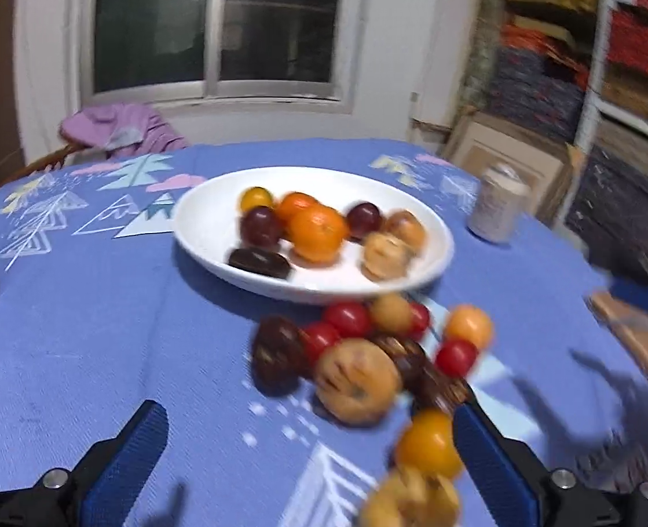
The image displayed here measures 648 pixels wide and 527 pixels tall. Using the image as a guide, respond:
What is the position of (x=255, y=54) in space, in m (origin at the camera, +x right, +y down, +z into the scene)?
(-0.272, -0.888, 1.296)

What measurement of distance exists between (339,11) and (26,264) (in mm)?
1527

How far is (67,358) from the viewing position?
18.8cm

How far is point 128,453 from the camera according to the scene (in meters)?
0.073

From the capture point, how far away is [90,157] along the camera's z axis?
106.0 centimetres

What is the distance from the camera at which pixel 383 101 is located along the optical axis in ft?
4.762

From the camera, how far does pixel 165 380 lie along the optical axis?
19.1 centimetres

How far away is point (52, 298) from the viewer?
0.234 metres

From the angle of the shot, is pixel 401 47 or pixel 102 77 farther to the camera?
pixel 401 47

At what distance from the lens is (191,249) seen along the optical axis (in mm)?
244

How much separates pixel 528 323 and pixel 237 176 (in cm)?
34.0

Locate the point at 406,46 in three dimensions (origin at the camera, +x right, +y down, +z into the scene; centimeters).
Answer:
(36.2, -96.0, 132.5)

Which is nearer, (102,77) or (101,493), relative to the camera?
(101,493)

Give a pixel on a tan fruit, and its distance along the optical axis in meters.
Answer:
(406, 516), 0.109 meters

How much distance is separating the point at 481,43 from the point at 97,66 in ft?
5.532

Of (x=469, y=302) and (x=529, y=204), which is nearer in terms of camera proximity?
(x=469, y=302)

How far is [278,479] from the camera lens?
5.93 inches

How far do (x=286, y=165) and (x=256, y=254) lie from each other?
32.3 cm
